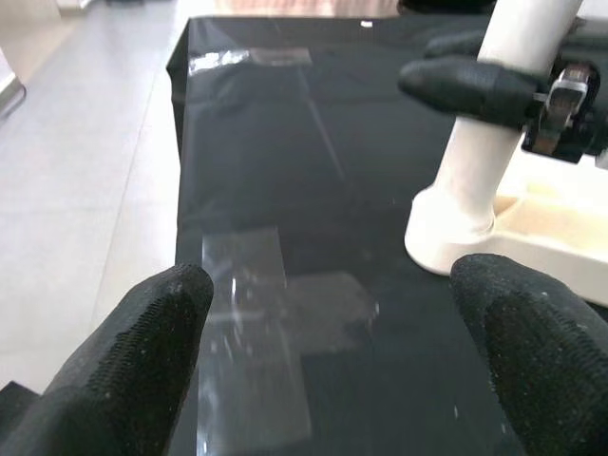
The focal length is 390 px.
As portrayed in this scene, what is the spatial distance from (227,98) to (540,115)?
0.37 m

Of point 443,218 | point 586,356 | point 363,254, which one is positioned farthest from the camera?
point 363,254

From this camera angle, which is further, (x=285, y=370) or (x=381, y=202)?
(x=381, y=202)

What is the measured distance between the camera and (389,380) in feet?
0.75

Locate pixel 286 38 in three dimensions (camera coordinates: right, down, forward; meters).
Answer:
(-0.040, -0.311, 0.636)

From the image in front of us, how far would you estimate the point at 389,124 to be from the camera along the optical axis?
17.55 inches

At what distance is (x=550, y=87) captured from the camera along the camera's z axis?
179 millimetres

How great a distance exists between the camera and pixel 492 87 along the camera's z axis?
0.19 meters

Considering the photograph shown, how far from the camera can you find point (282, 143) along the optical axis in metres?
0.41

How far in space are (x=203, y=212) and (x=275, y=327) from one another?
129 millimetres

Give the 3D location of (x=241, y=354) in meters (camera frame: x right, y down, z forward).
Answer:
(-0.042, 0.078, 0.236)

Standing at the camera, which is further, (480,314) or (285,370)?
(285,370)

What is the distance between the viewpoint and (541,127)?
18.4 centimetres

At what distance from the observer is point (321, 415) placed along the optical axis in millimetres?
211

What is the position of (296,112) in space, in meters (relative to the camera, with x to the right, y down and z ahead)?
(-0.016, -0.134, 0.454)

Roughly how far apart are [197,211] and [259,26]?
0.49 meters

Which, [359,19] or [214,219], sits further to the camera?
[359,19]

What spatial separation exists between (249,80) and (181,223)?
10.70 inches

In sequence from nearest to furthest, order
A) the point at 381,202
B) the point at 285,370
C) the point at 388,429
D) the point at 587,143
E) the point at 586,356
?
the point at 586,356 < the point at 587,143 < the point at 388,429 < the point at 285,370 < the point at 381,202

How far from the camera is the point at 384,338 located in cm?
24.7

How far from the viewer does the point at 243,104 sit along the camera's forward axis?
46.3 centimetres

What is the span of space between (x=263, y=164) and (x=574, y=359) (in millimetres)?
339
